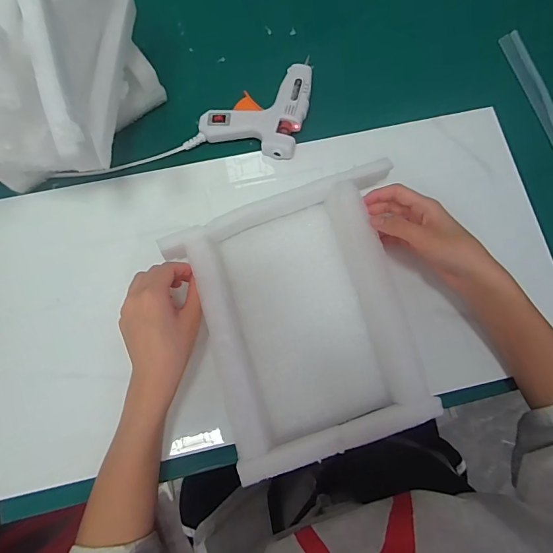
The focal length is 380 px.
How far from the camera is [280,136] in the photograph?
42.0 cm

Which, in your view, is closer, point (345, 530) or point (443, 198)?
point (345, 530)

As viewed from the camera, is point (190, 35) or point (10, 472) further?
point (190, 35)

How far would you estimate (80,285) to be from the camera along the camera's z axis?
39.9 cm

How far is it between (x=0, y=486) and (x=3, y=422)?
0.182 feet

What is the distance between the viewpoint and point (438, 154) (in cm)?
45.6

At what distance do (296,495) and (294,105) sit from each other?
461 mm

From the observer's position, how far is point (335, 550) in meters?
0.29

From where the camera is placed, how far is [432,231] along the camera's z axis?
33.5 centimetres

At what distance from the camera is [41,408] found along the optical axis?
37.4 cm

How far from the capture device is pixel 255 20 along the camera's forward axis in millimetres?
495

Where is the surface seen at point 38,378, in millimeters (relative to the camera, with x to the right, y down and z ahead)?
(-234, 100, 377)

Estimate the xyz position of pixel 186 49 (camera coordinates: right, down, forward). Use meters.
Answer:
(-0.111, -0.281, 0.474)

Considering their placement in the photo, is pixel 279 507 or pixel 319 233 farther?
pixel 279 507

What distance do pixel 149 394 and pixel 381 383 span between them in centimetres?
20.6

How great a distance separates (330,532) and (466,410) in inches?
37.11

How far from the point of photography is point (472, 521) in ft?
0.91

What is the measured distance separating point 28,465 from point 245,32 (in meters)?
0.54

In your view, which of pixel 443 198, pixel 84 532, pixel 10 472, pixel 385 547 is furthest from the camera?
pixel 443 198

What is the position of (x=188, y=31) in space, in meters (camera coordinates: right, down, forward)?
(-0.111, -0.309, 0.482)

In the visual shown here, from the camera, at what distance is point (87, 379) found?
0.39 m

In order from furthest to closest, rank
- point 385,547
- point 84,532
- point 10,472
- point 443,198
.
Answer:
1. point 443,198
2. point 10,472
3. point 84,532
4. point 385,547

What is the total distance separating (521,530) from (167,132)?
49.5cm
